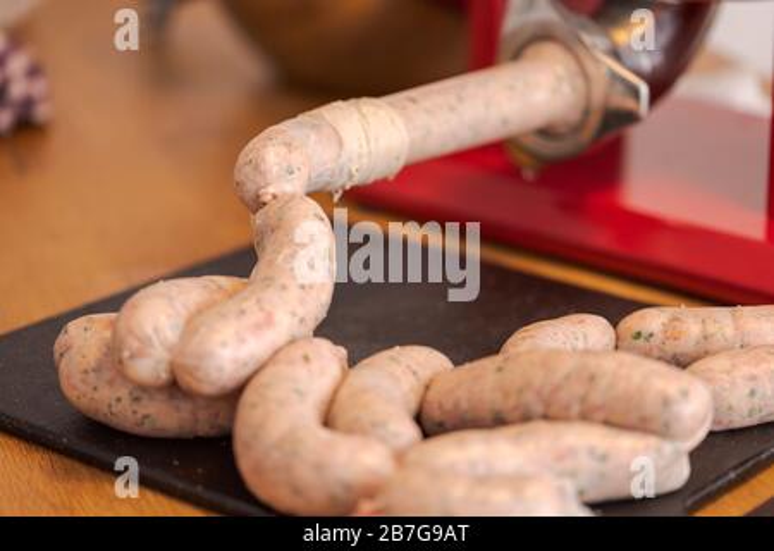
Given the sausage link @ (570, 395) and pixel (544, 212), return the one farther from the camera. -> pixel (544, 212)
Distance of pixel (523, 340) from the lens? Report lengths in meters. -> 1.070 m
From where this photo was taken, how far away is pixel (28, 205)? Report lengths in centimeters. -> 146.9 cm
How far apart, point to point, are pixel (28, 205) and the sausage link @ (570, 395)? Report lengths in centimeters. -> 56.1 cm
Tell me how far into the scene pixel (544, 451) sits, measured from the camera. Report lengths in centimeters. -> 96.4 cm
